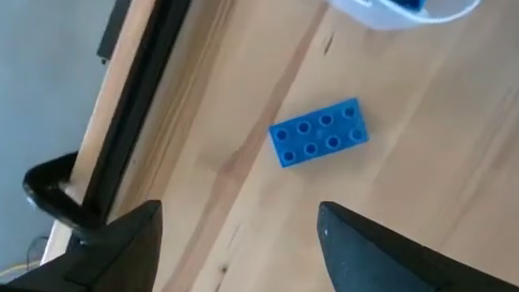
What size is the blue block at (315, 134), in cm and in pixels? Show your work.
Actual size ~ 6.3 cm
Edges: (274, 148), (361, 119)
Size in the image = sqrt((361 - 274)**2 + (148 - 119)**2) = 92 px
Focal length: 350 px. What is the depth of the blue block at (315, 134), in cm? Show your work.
Distance from the camera = focal length * actual size / size in the image = 350 * 6.3 / 92 = 24.0 cm
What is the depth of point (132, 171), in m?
0.295
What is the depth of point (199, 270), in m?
0.302
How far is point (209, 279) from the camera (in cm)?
30.2
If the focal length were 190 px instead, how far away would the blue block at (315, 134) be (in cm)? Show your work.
Distance from the camera = focal length * actual size / size in the image = 190 * 6.3 / 92 = 13.0 cm
